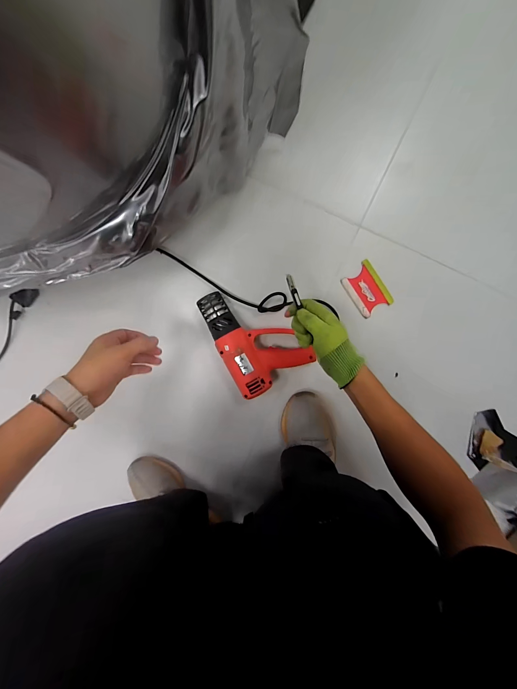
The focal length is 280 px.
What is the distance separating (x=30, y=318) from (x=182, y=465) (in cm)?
48.0

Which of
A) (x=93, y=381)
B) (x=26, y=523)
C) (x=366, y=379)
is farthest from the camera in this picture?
(x=26, y=523)

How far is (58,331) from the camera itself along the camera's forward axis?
65.3cm

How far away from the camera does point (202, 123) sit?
0.999 feet

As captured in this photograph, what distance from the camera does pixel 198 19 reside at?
22.9 cm

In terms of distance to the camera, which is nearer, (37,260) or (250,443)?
(37,260)

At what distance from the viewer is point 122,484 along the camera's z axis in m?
0.61

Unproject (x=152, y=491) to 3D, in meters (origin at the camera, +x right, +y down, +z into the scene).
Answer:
(-0.230, 0.319, 0.597)

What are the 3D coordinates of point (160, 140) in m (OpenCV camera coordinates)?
(-0.109, -0.227, 0.309)

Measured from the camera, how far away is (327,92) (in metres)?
0.54

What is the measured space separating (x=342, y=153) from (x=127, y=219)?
1.452 feet

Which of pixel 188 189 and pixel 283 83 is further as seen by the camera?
pixel 283 83

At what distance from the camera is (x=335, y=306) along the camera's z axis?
59.3cm

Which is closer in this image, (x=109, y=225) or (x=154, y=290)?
(x=109, y=225)

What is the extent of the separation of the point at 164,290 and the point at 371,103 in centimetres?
55.1

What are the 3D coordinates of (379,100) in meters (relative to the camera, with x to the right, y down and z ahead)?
(0.232, -0.471, 0.533)

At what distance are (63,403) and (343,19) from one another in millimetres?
812

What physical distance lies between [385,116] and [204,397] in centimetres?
68.2

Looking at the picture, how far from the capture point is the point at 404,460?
402mm

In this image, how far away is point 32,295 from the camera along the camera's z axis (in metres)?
0.60

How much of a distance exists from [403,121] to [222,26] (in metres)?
0.45

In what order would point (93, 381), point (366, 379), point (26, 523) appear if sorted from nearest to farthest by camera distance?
1. point (93, 381)
2. point (366, 379)
3. point (26, 523)

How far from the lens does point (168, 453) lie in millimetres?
640
